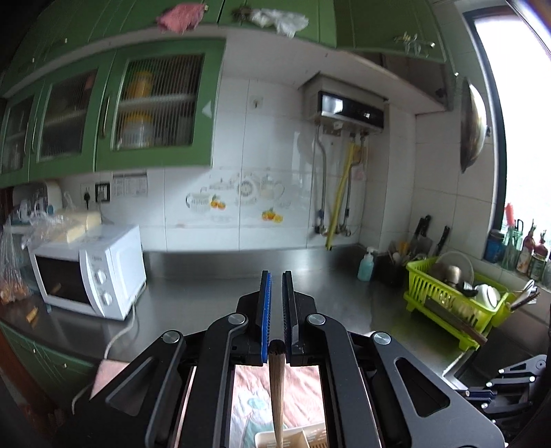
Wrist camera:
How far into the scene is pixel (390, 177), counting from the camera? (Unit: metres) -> About 0.906 metres.
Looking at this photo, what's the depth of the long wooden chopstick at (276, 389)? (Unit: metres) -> Somewhere near 0.093 metres.
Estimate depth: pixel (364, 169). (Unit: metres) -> Somewhere near 1.014 metres.
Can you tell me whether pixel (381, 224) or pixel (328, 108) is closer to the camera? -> Pixel (328, 108) is closer.
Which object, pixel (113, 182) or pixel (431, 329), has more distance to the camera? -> Looks like pixel (113, 182).
